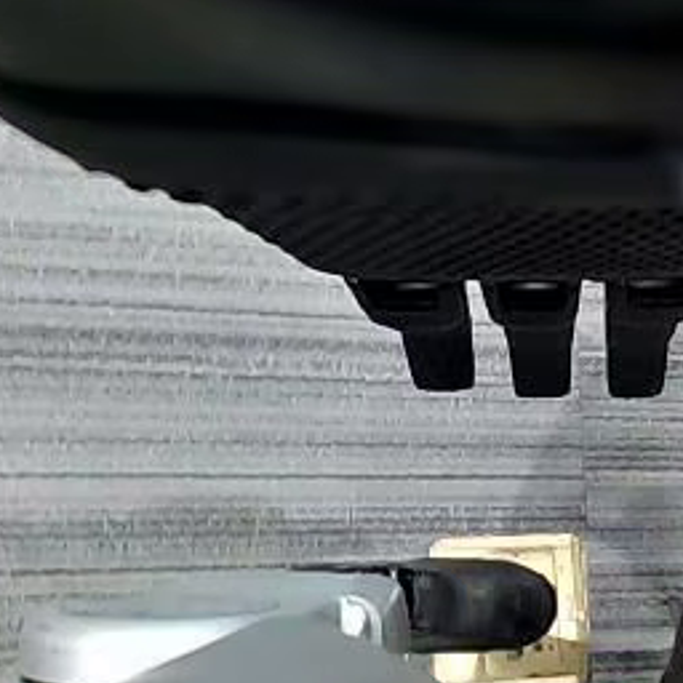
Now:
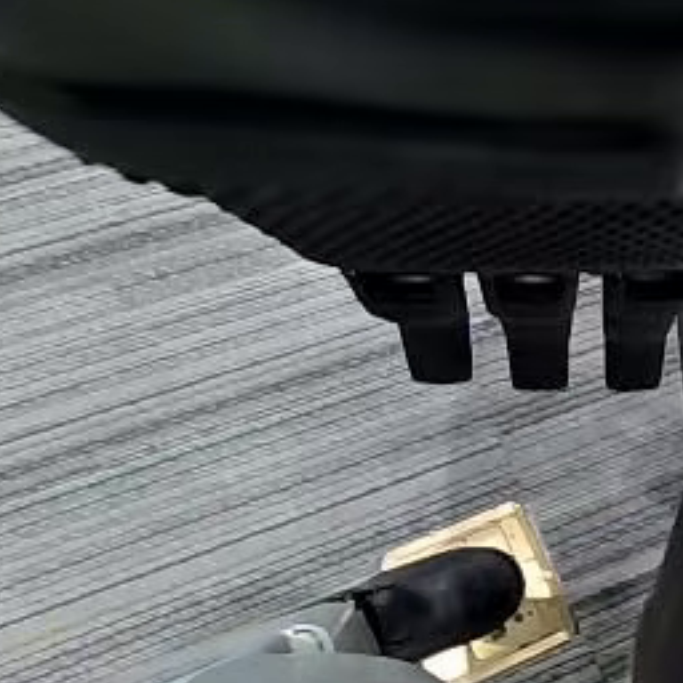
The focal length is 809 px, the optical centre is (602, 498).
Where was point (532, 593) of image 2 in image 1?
[560, 629]
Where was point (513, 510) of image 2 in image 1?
[571, 544]
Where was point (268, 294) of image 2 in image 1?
hidden
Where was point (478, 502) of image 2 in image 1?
[542, 524]
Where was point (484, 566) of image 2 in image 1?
[527, 588]
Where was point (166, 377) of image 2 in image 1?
[300, 301]
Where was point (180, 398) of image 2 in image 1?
[305, 325]
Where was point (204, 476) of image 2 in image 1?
[299, 405]
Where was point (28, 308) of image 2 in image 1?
hidden
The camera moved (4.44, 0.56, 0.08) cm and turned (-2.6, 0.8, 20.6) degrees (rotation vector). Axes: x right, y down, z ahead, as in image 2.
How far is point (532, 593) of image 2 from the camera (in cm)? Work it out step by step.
Match in image 1: (560, 629)
Lens distortion: small
Without the rotation = (560, 629) rotated by (2.6, -0.8, -20.6) degrees = (591, 601)
Shift in x = 591 - 532 = 59 px
Pixels from centre = 591 - 602 = -11 px
Depth = (focal length · move right - pixels from centre · move ahead) / shift = (809 · 4.44 - (-11) · 0.08) / 59 = (3591.96 - (-0.88)) / 59 = 3592.84 / 59 = 60.9 cm
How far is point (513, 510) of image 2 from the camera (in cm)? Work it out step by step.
Match in image 1: (571, 544)
Lens distortion: small
Without the rotation = (571, 544) rotated by (2.6, -0.8, -20.6) degrees = (572, 518)
Shift in x = 572 - 513 = 59 px
Pixels from centre = 572 - 602 = -30 px
Depth = (focal length · move right - pixels from centre · move ahead) / shift = (809 · 4.44 - (-30) · 0.08) / 59 = (3591.96 - (-2.4)) / 59 = 3594.36 / 59 = 60.9 cm
